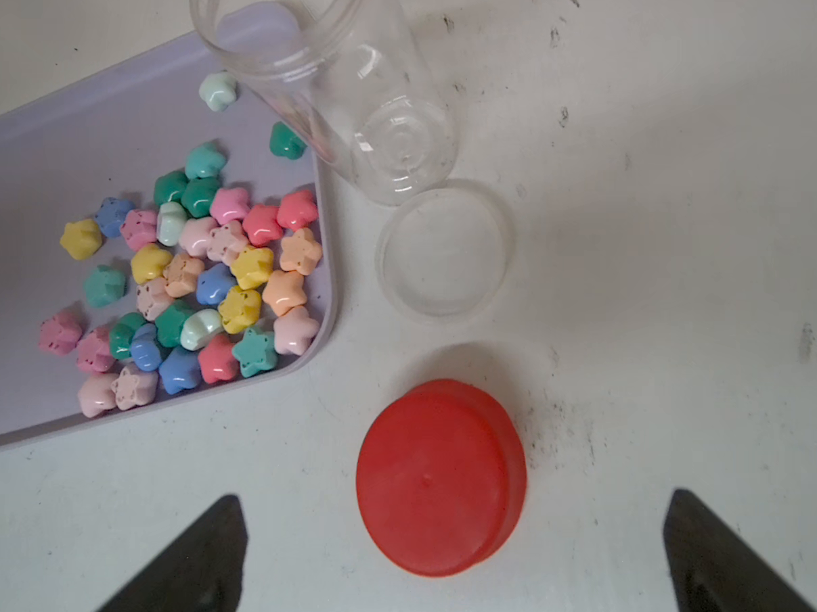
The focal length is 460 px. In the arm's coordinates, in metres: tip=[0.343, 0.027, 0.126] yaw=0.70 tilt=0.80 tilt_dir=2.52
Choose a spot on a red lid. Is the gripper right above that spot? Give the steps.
Red lid: pixel (439, 478)
Spot straight below the gripper: (500, 474)
Offset right in the picture ≈ -0.024 m
Offset up in the picture ≈ -0.002 m
Picture right, in the arm's axes = (cos(yaw), sin(yaw)) = (cos(0.70), sin(0.70)) = (0.765, 0.644)
Picture up, in the arm's axes = (-sin(yaw), cos(yaw)) = (-0.644, 0.765)
Move = offset right × picture right + offset up × picture up = -0.024 × (0.765, 0.644) + (-0.002) × (-0.644, 0.765) = (-0.017, -0.017) m
Goal = tip + move = (0.343, 0.027) + (-0.017, -0.017) = (0.326, 0.010) m
Length of the move = √((-0.017)² + (-0.017)²) = 0.024 m
Lined up (within 0.02 m)? 0.024 ≥ 0.02, so no
